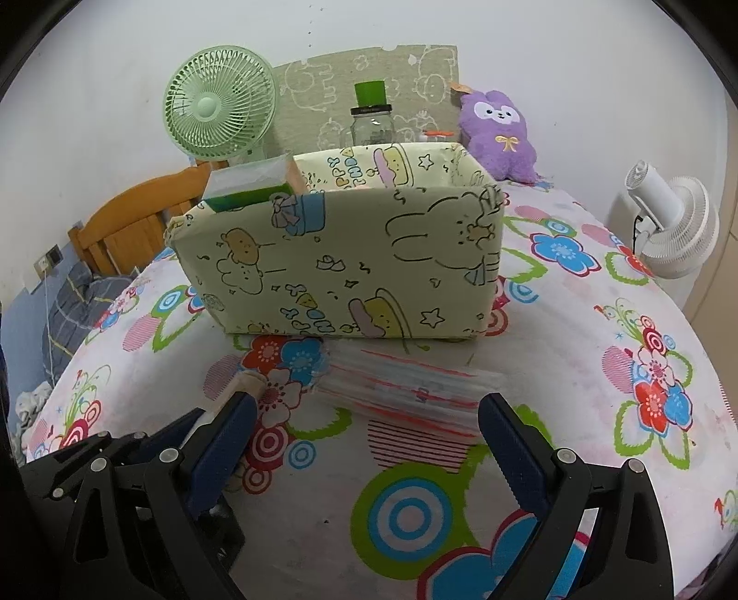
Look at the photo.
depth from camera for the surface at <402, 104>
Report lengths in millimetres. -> Close to 470 millimetres.
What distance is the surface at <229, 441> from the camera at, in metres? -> Roughly 0.083 metres.
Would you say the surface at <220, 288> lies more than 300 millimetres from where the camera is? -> no
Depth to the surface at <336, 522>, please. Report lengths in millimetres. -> It's roughly 103 millimetres from the lens.
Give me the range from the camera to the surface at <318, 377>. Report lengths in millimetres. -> 168 millimetres.
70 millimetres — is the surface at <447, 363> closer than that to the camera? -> no
